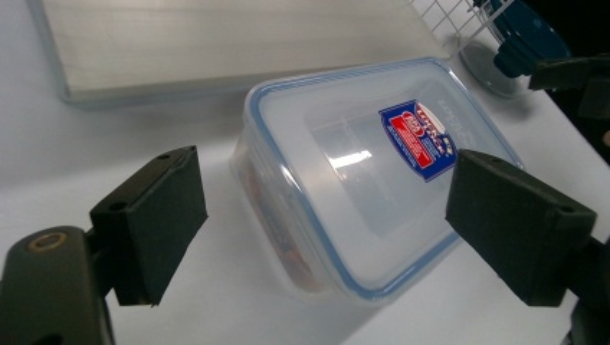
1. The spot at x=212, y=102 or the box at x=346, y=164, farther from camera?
the spot at x=212, y=102
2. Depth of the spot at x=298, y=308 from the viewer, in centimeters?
18.8 cm
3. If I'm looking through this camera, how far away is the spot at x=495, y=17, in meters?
0.368 m
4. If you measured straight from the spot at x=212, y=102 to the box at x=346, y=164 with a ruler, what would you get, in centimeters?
12.1 cm
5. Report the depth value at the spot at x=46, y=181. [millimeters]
163 mm
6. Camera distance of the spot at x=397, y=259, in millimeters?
151 mm
